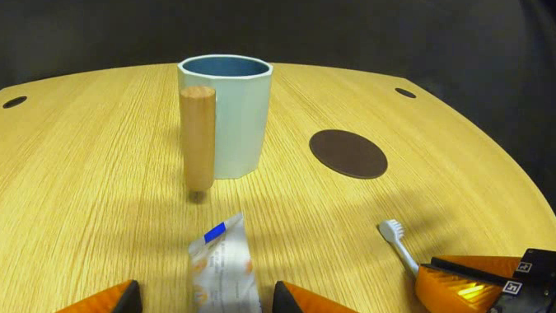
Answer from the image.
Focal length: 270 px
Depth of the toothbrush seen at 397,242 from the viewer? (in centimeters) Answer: 20.8 centimeters
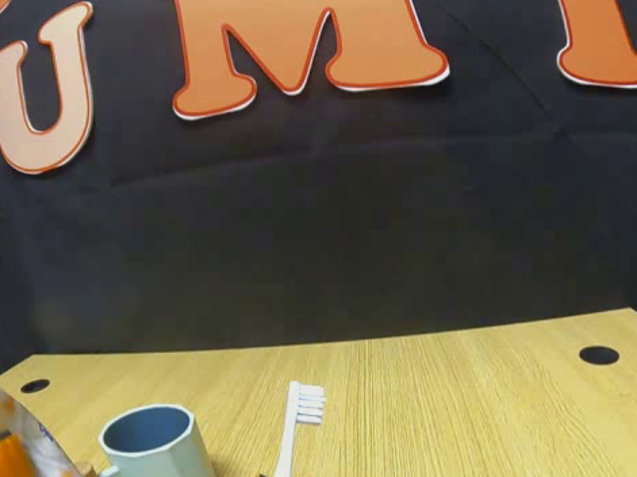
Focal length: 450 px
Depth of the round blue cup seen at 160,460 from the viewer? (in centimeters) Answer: 22.7 centimeters
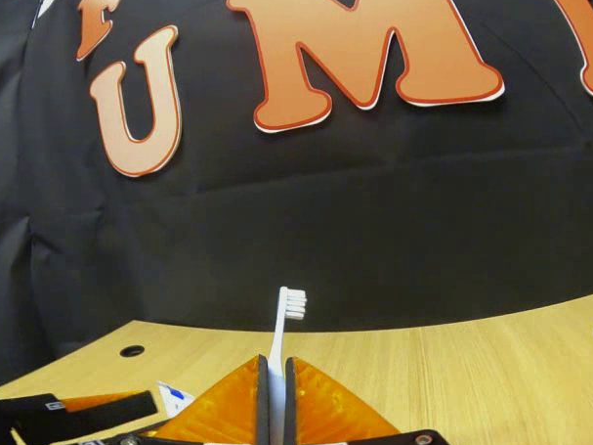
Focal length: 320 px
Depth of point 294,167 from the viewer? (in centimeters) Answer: 44.6 centimeters
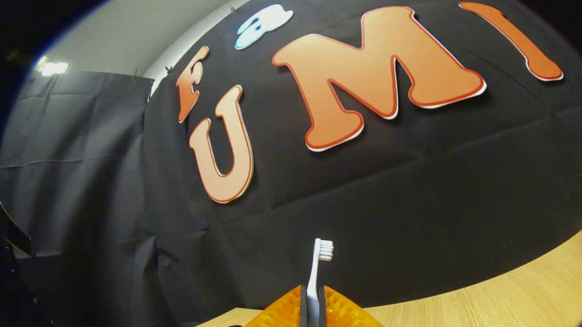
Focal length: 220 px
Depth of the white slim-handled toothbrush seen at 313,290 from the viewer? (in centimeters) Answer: 11.9 centimeters
